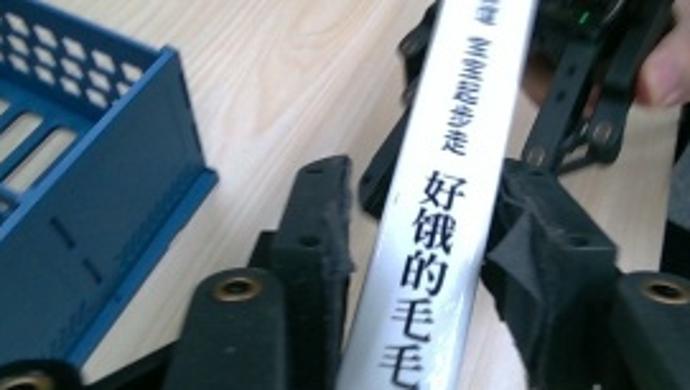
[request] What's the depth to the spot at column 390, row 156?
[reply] 0.202 m.
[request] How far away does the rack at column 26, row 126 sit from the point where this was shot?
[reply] 0.322 m.
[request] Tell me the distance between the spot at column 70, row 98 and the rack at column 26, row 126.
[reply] 0.033 m.
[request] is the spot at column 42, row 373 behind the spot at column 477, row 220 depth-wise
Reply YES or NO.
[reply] NO.
